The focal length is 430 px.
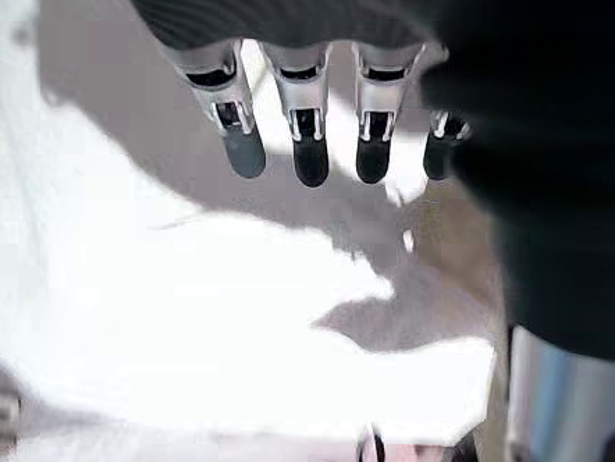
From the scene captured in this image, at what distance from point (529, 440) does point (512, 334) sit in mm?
34

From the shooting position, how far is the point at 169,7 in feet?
0.321

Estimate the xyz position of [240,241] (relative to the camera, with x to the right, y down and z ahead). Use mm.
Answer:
(-71, 12, 465)

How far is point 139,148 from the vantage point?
1.447 feet

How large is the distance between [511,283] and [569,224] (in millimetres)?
23

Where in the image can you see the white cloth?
(139,322)

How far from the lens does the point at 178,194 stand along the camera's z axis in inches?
17.84

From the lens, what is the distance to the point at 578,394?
0.324 ft

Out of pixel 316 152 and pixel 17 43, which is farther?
pixel 17 43

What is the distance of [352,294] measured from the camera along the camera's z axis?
473mm

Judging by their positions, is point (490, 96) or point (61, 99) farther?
point (61, 99)

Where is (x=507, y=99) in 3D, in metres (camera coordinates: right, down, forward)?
(0.029, -0.019, 0.066)

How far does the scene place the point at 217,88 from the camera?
0.145 m

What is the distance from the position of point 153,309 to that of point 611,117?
0.500 metres

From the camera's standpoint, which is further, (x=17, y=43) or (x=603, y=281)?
(x=17, y=43)

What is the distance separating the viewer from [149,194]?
45.4 cm

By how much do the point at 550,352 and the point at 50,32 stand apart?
47.0 centimetres

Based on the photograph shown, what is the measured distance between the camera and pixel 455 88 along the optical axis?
0.237 feet
